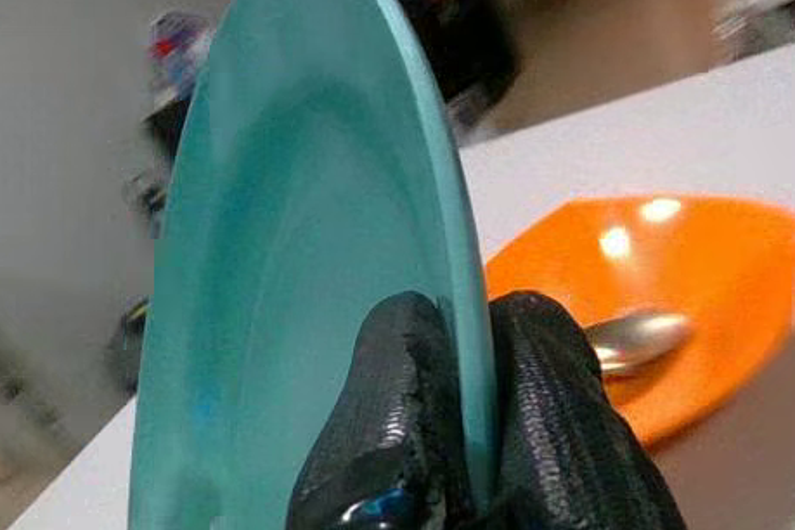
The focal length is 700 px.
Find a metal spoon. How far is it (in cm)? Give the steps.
Pixel: (634, 336)
Edges: (633, 313), (649, 362)
Size in pixels = sqrt((649 - 633)^2 + (362 - 313)^2) = 52 px
Real size ≈ 2.4 cm
Depth = focal length * real size / size in pixels = 700 * 2.4 / 52 = 32.3 cm
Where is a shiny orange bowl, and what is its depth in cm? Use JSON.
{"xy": [664, 293], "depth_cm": 35.1}
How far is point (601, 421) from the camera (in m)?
0.07
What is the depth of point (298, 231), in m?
0.18
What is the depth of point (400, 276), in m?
0.13
